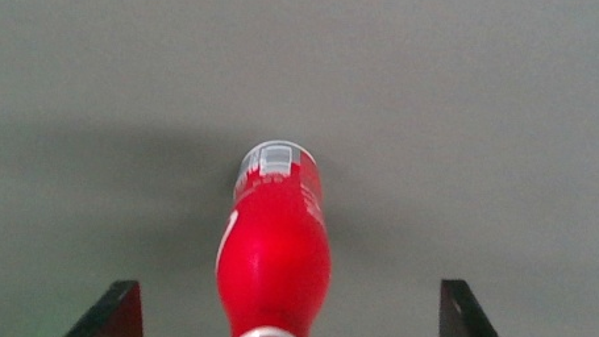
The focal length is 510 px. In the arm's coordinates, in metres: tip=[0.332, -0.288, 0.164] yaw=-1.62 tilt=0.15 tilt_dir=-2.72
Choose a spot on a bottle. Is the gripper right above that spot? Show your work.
Bottle: pixel (274, 256)
Where the gripper would land: (283, 129)
Gap right in the picture ≈ -0.004 m
Gap up in the picture ≈ -0.012 m
Picture right, in the arm's axes = (cos(yaw), sin(yaw)) = (cos(-1.62), sin(-1.62)) = (-0.049, -0.999)
Picture up, in the arm's axes = (-sin(yaw), cos(yaw)) = (0.999, -0.049)
Move = gap right * picture right + gap up * picture up = -0.004 * (-0.049, -0.999) + (-0.012) * (0.999, -0.049) = (-0.012, 0.005) m
Goal = tip + move = (0.332, -0.288) + (-0.012, 0.005) = (0.320, -0.283) m
Length of the move = sqrt((-0.012)^2 + 0.005^2) = 0.013 m
Lined up (within 0.02 m)? 0.013 < 0.02, so yes
